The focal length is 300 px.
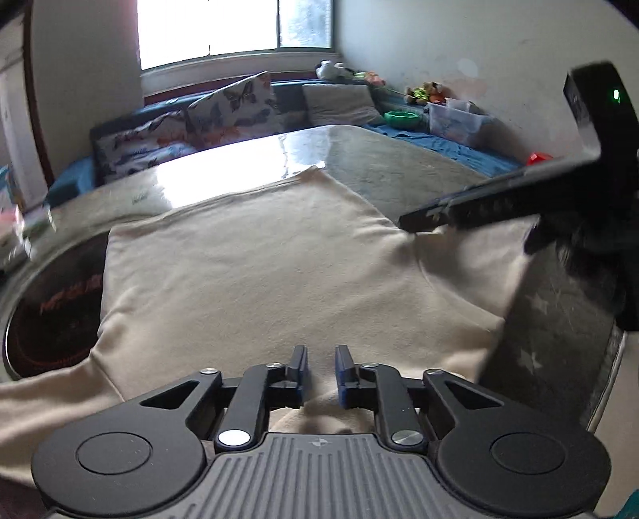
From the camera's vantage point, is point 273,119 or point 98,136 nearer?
point 98,136

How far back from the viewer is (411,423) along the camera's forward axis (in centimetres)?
6.8

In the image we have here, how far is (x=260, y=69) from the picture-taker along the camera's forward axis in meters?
2.24

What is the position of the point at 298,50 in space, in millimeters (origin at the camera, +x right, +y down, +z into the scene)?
(-230, -2378, 2366)

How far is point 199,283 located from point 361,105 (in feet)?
7.64

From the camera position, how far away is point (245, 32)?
6.604 feet

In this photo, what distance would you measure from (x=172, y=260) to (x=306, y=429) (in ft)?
0.65

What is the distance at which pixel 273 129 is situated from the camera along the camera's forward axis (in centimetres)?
180.4

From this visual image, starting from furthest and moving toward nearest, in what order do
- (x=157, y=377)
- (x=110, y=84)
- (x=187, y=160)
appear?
(x=110, y=84)
(x=187, y=160)
(x=157, y=377)

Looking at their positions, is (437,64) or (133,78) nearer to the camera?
(133,78)

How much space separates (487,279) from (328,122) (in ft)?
6.81

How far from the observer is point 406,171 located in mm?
420

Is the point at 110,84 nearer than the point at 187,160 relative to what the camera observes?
No

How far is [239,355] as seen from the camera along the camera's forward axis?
0.563 ft

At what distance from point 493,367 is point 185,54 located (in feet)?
9.93

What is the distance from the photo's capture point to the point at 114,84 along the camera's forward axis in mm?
1253

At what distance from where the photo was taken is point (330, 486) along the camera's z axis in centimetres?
4.9

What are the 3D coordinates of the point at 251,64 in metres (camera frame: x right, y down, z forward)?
(-0.651, -2.025, 2.168)

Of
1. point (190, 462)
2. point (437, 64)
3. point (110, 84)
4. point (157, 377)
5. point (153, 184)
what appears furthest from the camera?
point (437, 64)

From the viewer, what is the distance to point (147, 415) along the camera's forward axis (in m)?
0.06

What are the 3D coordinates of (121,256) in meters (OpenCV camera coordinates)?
(-0.208, -0.027, 0.257)

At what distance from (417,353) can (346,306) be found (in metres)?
0.06

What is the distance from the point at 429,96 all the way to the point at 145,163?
6.702 feet
